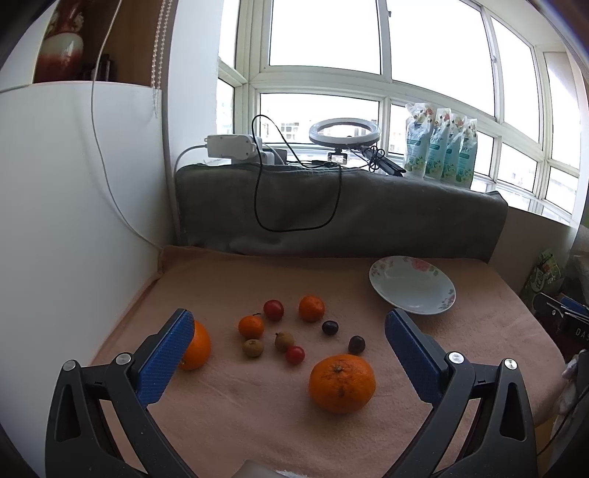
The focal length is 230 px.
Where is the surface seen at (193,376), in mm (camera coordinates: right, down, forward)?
(-123, 167, 232)

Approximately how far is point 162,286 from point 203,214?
0.17m

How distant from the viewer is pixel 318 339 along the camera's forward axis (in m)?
0.30

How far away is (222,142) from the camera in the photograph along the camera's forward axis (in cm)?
41.9

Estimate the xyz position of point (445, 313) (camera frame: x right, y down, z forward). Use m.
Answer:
(0.284, 0.126, 0.329)

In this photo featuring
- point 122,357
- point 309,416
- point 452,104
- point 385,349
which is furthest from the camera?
point 452,104

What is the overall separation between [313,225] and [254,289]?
163mm

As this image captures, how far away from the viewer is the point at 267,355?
0.28 meters

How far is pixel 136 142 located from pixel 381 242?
1.672 ft

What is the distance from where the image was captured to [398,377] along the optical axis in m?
0.23

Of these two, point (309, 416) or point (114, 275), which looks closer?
point (309, 416)

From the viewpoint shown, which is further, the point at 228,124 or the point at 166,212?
the point at 228,124

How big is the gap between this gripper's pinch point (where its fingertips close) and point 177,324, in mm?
65

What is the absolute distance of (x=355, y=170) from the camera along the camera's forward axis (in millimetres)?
413

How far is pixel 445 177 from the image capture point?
55.6 cm

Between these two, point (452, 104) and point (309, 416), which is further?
point (452, 104)

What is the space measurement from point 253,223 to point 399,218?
0.30 metres

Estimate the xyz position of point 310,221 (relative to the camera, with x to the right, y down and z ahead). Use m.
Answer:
(0.038, -0.045, 0.434)

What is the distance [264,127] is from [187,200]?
33.02 inches

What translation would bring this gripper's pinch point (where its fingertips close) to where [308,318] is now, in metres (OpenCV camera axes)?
(0.028, 0.078, 0.197)

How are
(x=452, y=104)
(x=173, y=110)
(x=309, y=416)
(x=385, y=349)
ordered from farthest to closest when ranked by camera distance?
(x=452, y=104)
(x=173, y=110)
(x=385, y=349)
(x=309, y=416)

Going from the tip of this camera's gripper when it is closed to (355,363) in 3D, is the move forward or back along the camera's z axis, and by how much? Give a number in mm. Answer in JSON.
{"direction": "forward", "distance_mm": 78}

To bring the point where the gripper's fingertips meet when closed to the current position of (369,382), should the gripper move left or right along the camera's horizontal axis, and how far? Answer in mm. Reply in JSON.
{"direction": "right", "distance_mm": 82}

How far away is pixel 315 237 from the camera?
438mm

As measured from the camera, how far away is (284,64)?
2.901 ft

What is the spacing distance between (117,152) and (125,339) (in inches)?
11.64

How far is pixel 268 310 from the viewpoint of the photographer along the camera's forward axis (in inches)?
13.06
